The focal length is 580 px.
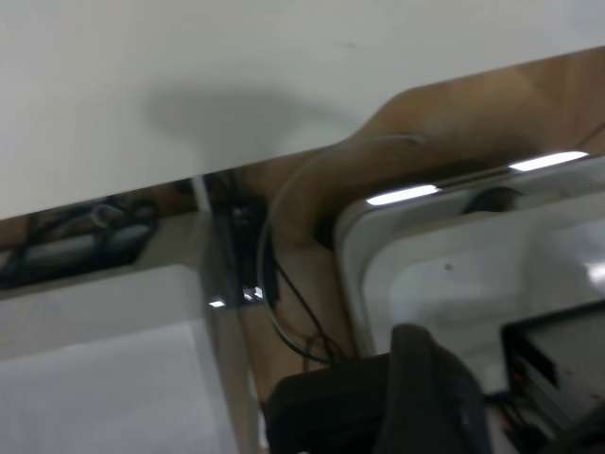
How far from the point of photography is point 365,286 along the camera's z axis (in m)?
0.413

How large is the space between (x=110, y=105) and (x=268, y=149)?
0.108 metres

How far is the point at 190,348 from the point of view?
0.351 m

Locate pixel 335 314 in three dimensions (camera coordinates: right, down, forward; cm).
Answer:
(2.2, 6.8, 48.3)

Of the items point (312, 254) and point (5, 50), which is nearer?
point (5, 50)

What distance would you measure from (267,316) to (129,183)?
0.511ft

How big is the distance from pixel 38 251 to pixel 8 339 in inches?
3.77

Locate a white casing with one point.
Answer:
(454, 255)

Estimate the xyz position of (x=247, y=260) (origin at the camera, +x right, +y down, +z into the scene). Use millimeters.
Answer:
(-49, 21, 462)

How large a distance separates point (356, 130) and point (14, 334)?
0.256 meters

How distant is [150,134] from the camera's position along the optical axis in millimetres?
391

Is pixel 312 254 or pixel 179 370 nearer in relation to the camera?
pixel 179 370

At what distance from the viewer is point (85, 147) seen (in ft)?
1.273

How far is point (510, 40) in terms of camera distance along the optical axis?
1.322ft

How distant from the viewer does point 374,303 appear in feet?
1.364

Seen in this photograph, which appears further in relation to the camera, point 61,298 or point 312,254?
point 312,254

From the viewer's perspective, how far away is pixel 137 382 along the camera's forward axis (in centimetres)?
35.3

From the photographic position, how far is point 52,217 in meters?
0.425
